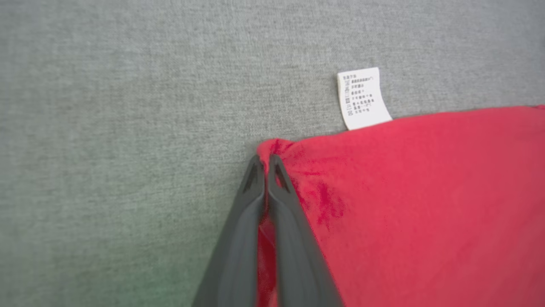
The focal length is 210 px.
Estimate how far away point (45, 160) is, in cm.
8.1
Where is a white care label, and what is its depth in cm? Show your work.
Location: (362, 99)
Endpoints: (355, 70), (369, 125)
Apparent size = √((369 − 355)² + (125 − 70)²) = 57 px
Physical size ≈ 3.1 cm
Distance = focal length × physical size / apparent size = 210 × 3.1 / 57 = 11.4 cm
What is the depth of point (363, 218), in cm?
10.1
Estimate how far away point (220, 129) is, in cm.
9.4
